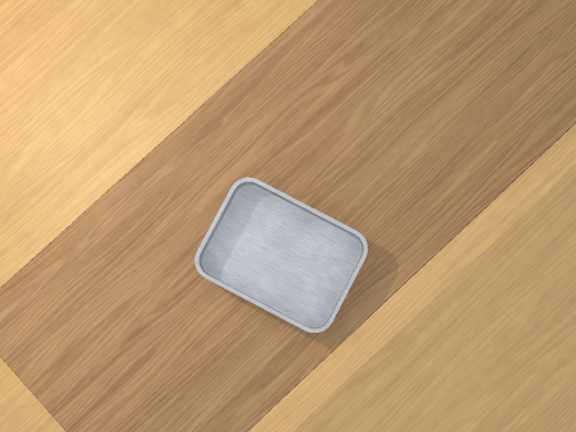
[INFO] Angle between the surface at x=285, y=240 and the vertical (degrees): 90°
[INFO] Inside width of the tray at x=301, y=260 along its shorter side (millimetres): 194 millimeters
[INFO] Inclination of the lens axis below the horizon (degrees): 81°
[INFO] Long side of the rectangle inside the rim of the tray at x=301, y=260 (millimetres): 269 millimeters
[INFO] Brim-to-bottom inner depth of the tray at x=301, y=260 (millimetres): 31 millimeters
